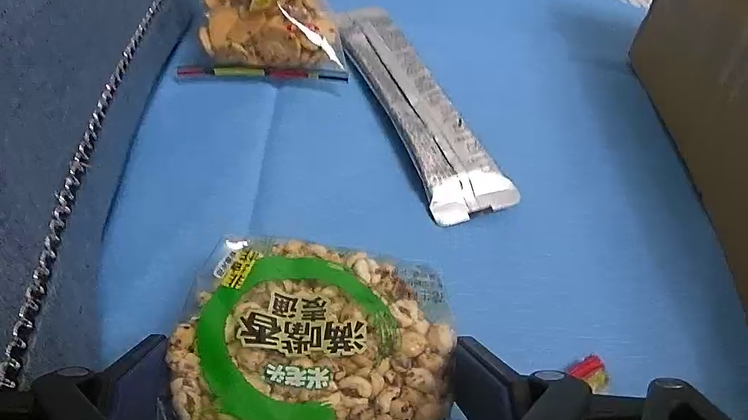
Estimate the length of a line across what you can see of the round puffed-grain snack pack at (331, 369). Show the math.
Physical size ≈ 7.0 cm
Edge pixels: (167, 360), (451, 377)
Apparent size = sqrt((451 - 167)^2 + (377 - 360)^2) = 285 px
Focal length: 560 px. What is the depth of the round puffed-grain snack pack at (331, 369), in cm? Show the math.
Distance from the camera = focal length * physical size / apparent size = 560 * 7.0 / 285 = 13.8 cm
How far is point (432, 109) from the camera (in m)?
0.25
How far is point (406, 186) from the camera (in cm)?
22.8
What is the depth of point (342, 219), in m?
0.21
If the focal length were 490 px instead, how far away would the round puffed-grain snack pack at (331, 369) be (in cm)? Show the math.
Distance from the camera = focal length * physical size / apparent size = 490 * 7.0 / 285 = 12.0 cm
